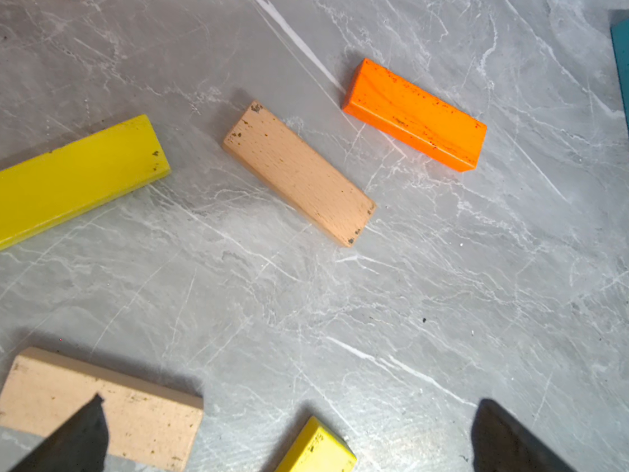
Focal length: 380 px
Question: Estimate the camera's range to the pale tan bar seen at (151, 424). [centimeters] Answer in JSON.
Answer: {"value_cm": 18}

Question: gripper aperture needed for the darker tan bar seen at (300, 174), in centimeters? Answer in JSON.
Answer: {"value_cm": 3}

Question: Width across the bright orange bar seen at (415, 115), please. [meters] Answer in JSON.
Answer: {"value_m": 0.03}

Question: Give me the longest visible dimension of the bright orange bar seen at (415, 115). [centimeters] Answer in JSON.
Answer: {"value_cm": 9}

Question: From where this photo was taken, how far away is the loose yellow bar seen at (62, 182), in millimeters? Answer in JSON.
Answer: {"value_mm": 179}

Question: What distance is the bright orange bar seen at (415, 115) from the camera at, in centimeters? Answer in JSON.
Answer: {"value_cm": 22}

